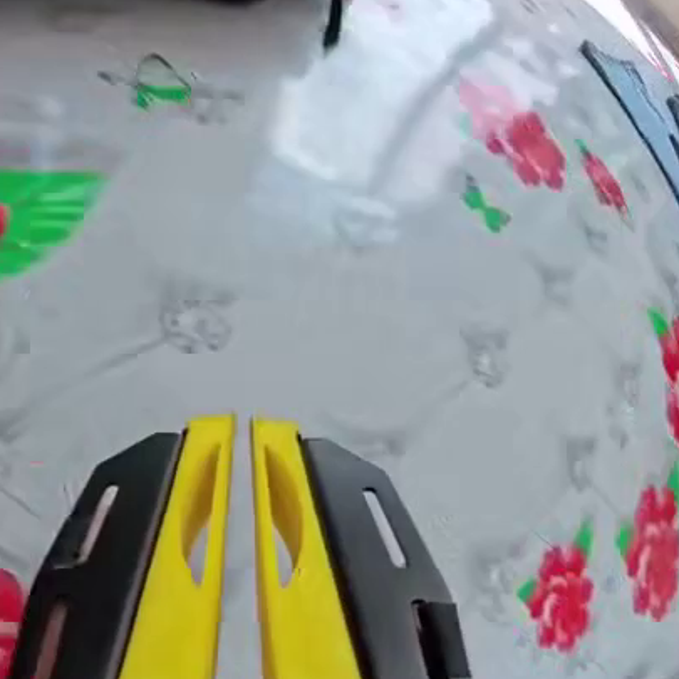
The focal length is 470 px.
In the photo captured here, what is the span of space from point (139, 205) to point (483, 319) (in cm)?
23.4

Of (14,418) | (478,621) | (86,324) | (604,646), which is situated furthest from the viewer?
(604,646)

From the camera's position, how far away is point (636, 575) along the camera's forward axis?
35.7cm

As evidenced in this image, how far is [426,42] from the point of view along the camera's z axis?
0.439 meters

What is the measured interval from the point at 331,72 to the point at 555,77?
1.408ft

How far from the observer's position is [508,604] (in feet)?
0.886

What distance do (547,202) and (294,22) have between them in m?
0.276

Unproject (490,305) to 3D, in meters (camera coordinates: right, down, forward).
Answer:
(0.109, -0.026, 0.339)

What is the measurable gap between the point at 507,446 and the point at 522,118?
36.5 cm

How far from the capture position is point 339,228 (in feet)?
0.951

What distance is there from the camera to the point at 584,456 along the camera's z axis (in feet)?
1.148

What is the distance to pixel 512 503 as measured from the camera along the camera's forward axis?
11.57 inches

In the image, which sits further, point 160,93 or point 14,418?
point 160,93

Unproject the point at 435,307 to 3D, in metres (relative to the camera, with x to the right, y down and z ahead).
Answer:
(0.062, -0.022, 0.309)

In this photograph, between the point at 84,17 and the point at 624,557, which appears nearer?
the point at 84,17

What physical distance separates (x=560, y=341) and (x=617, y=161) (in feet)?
1.298

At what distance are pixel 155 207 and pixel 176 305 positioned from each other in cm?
5.8

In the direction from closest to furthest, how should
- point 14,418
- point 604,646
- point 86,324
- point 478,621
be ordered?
point 14,418 → point 86,324 → point 478,621 → point 604,646

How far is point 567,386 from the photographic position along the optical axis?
362 millimetres

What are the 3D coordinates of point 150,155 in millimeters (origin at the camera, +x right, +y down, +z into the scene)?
(-101, -107, 242)

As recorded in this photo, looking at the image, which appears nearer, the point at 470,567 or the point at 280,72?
the point at 470,567

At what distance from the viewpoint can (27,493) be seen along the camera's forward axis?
6.25 inches

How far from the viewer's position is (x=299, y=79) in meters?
0.324
